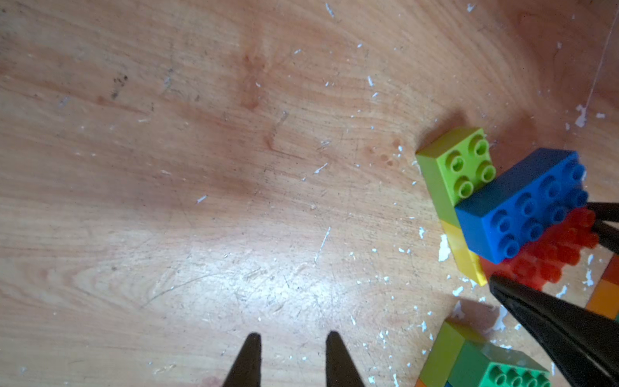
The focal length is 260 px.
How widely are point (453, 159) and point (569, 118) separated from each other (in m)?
0.12

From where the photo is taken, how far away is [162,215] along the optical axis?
0.13 metres

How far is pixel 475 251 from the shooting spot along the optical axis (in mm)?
167

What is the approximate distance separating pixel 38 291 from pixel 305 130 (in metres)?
0.15

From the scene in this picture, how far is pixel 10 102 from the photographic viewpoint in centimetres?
10.1

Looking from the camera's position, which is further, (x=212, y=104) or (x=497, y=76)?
(x=497, y=76)

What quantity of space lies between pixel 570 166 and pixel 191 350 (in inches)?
9.38

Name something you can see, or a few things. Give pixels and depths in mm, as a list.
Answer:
- yellow brick (464, 259): 185 mm

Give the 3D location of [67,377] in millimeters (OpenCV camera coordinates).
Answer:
(-128, 91, 127)

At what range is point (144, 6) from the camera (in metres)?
0.11

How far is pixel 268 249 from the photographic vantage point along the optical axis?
15.0 centimetres

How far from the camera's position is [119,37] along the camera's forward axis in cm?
11.0

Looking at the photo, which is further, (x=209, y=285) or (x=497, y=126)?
(x=497, y=126)

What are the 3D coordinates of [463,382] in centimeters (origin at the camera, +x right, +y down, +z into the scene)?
(10.3, 11.9, 18.1)

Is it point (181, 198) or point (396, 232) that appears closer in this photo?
point (181, 198)

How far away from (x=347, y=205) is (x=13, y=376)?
0.631 feet

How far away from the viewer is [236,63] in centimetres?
12.7

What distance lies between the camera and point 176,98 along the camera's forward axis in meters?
0.12
